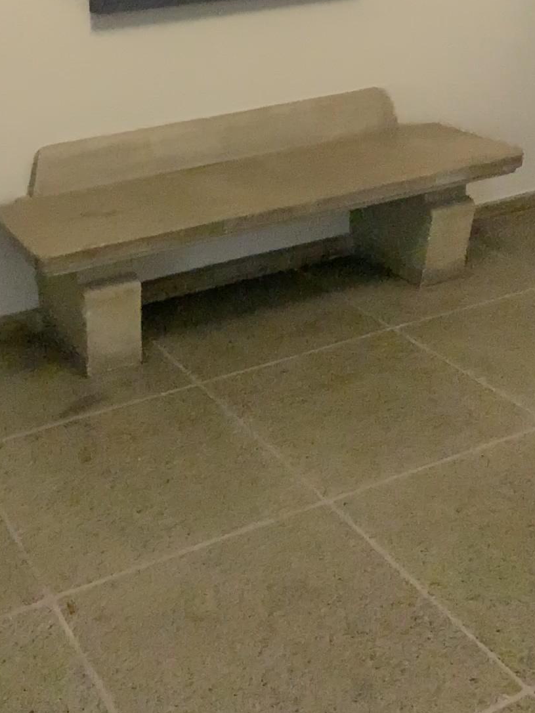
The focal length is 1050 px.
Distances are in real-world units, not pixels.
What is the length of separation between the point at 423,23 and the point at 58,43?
1.37m

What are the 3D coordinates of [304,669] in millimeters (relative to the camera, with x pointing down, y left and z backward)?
(588, -69, -2042)

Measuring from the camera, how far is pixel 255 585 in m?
2.26

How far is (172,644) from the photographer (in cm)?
210

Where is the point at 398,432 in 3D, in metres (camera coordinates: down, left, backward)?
(0.20, -0.34, -2.80)

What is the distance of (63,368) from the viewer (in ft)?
10.4

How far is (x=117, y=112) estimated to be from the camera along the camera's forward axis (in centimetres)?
329

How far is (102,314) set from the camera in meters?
3.07

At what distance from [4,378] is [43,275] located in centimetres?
36

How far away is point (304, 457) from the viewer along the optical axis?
2.70 metres

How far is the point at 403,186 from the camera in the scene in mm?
3311

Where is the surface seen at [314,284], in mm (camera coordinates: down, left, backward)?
(-249, -164, -3662)

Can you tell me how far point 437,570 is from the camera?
7.55 feet

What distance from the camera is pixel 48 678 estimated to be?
6.62ft
